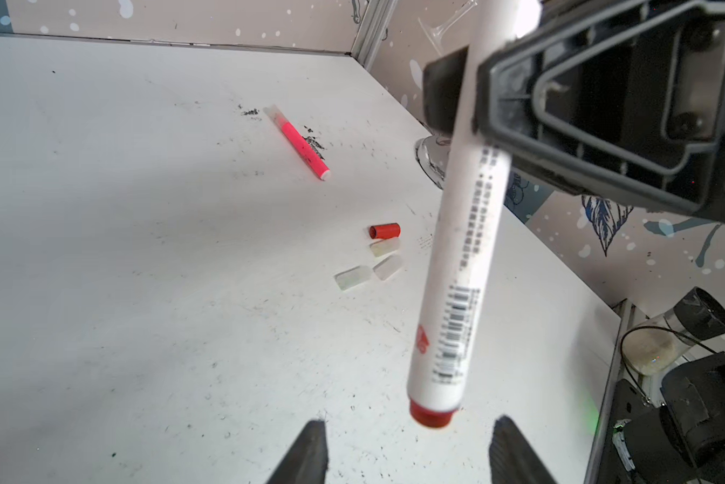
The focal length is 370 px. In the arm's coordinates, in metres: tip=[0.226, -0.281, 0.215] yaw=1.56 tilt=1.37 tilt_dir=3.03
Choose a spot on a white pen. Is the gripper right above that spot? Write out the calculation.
White pen: pixel (463, 257)
Where the gripper would land: (404, 435)
Offset right in the picture ~ -0.003 m
Offset up in the picture ~ 0.025 m
Picture right, in the arm's axes = (cos(yaw), sin(yaw)) = (cos(1.56), sin(1.56)) = (0.011, 1.000)
Picture up, in the arm's axes = (-sin(yaw), cos(yaw)) = (-1.000, 0.011)
Move = offset right * picture right + offset up * picture up = -0.003 * (0.011, 1.000) + 0.025 * (-1.000, 0.011) = (-0.025, -0.003) m
Target = tip + move = (0.226, -0.281) + (-0.025, -0.003) = (0.201, -0.284) m
Length of the move = sqrt((-0.025)**2 + (-0.003)**2) = 0.025 m
Lined up (within 0.02 m)? 0.025 >= 0.02, so no
